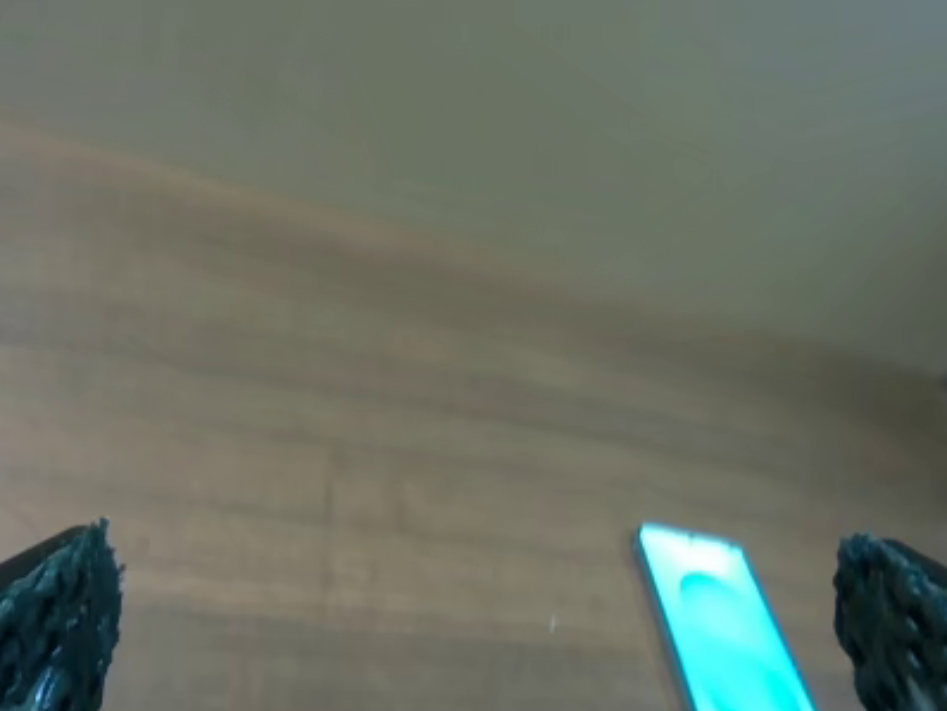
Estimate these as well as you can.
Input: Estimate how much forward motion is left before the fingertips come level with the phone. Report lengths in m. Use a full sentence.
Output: Only counting the approach direction, the phone is forward of the fingertip plane by 0.173 metres.
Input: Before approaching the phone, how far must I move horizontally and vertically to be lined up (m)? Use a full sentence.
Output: To line the gripper up with the phone, it should move 0.117 metres right and 0.247 metres down.
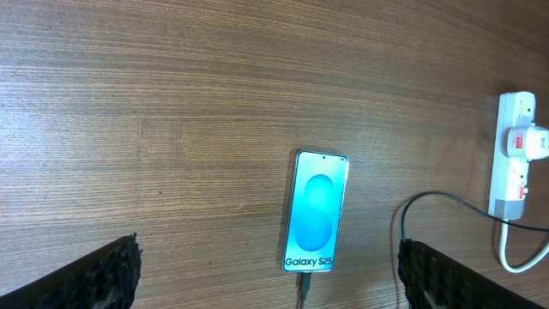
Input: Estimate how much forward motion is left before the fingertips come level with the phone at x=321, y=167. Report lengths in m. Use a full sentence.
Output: Only counting the approach direction, the phone is forward of the fingertip plane by 0.224 metres.
